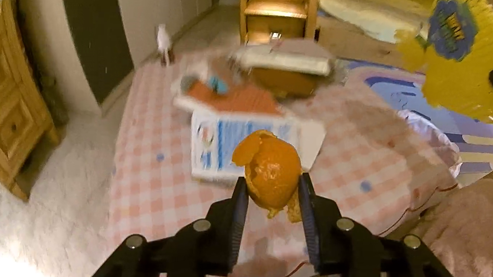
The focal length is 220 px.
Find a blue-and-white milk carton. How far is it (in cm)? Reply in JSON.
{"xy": [218, 142], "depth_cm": 21.3}
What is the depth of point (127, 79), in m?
1.107
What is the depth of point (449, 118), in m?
1.023
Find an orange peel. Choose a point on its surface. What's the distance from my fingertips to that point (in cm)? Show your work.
Where the fingertips would meet: at (272, 188), depth ≈ 13.1 cm
Orange peel: at (269, 174), depth ≈ 11.0 cm
Forward = object depth − fingertip depth = 11.0 − 13.1 = -2.1 cm
Right of the fingertips ≈ -0.1 cm
Down from the fingertips ≈ -1.2 cm
Distance = √(forward² + right² + down²) = √((-2.1)² + (-0.1)² + (-1.2)²) = 2.4 cm
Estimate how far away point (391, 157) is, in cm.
27.0
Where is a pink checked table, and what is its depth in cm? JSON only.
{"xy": [157, 174], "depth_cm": 24.0}
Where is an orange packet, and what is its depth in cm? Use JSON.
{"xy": [233, 97], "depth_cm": 27.9}
